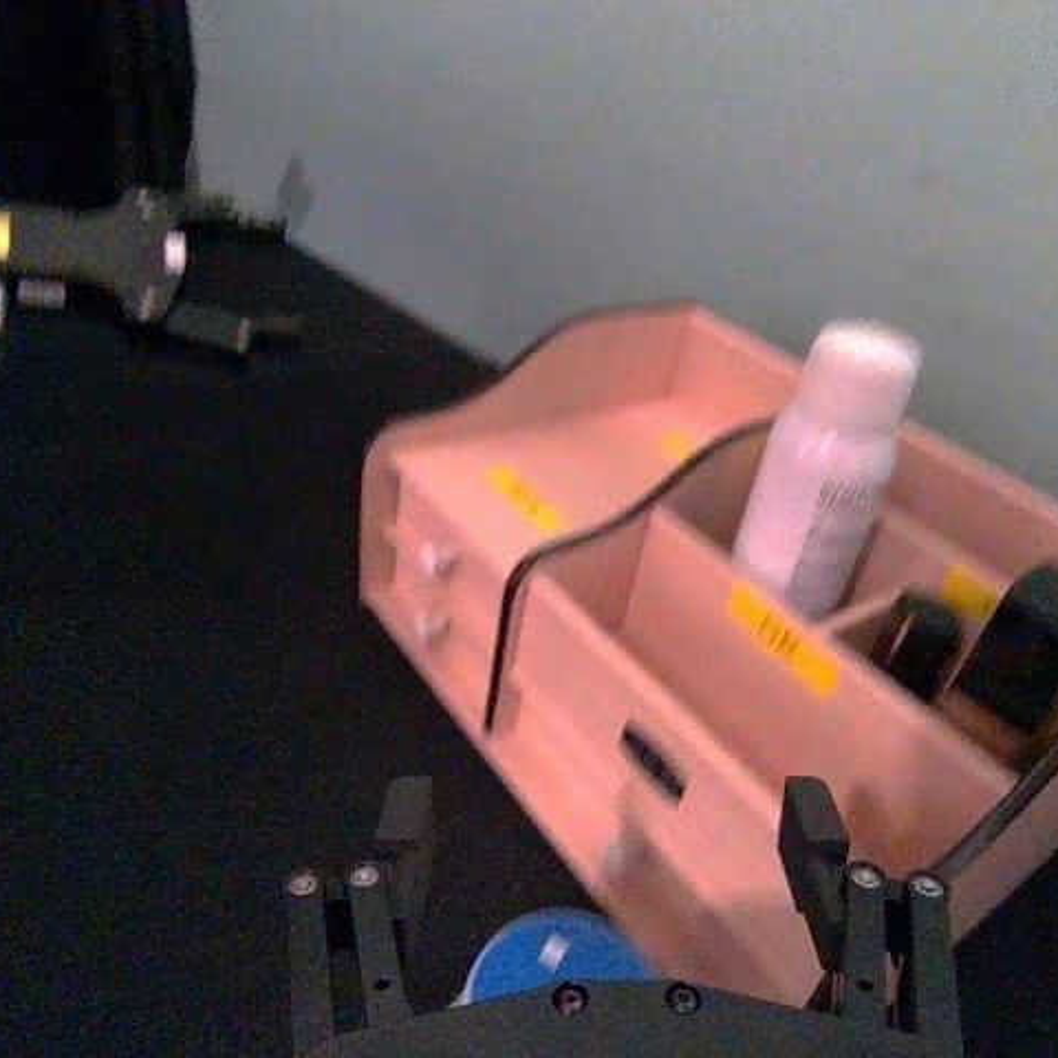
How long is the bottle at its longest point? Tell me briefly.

Probably 9.9 centimeters.

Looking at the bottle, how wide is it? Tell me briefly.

The bottle: about 4.2 centimeters.

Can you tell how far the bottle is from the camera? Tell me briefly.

The camera is 28.8 centimeters from the bottle.

